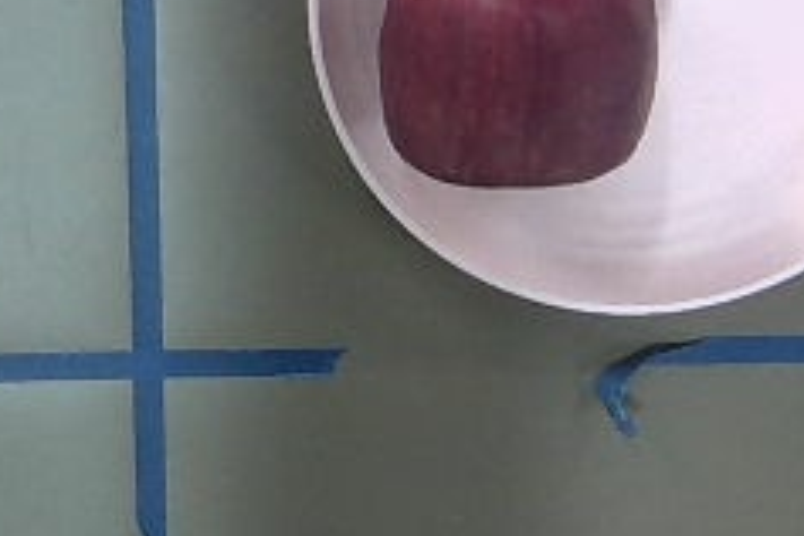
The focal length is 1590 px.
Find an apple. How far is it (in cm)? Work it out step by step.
Location: (517, 32)
Endpoints: (381, 50), (656, 50)
Size in the image = 656 − 381 = 275 px
True size ≈ 7.2 cm
Distance = focal length × true size / size in the image = 1590 × 7.2 / 275 = 41.6 cm
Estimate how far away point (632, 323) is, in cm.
50.9
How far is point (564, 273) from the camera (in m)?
0.480
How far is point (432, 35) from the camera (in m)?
0.415
